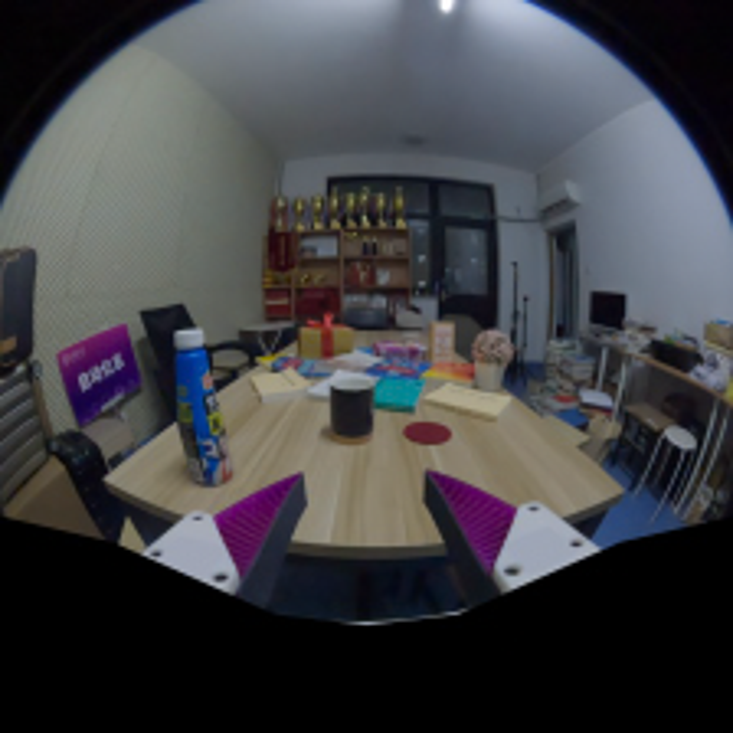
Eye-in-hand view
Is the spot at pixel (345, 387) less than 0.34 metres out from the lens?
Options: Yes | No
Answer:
No
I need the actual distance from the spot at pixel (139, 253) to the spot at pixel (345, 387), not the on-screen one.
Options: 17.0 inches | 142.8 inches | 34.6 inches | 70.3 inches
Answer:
70.3 inches
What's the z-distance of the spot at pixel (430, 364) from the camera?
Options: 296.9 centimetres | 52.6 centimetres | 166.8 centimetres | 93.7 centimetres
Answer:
93.7 centimetres
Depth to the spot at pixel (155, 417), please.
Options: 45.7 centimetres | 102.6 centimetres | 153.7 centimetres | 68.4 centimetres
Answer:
153.7 centimetres
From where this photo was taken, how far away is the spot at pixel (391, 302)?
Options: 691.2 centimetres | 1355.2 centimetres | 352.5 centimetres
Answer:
352.5 centimetres
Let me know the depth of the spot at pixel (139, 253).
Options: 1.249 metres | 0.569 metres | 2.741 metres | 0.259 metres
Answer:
1.249 metres
